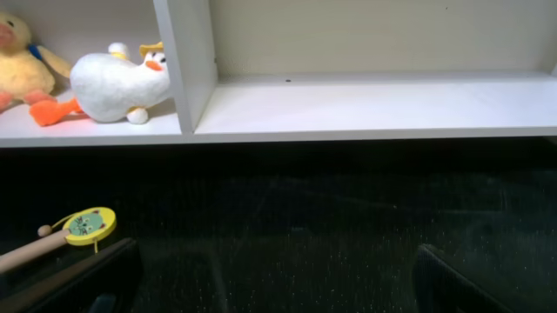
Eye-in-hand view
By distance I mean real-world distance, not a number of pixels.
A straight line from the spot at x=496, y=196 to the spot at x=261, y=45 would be 37.3 centimetres long.
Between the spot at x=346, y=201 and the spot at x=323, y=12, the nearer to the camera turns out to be the spot at x=346, y=201.
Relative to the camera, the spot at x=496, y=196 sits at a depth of 33.5 centimetres.
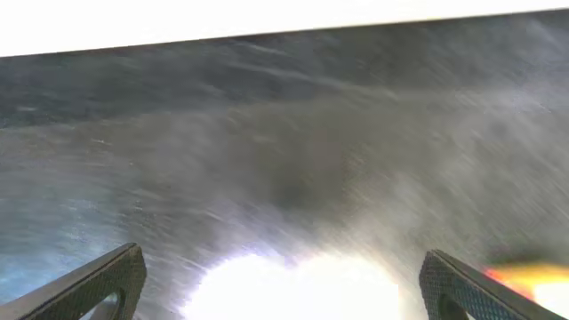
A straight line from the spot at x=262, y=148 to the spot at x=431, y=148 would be 14.6 centimetres long.
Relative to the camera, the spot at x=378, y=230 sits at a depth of 24.5 centimetres.
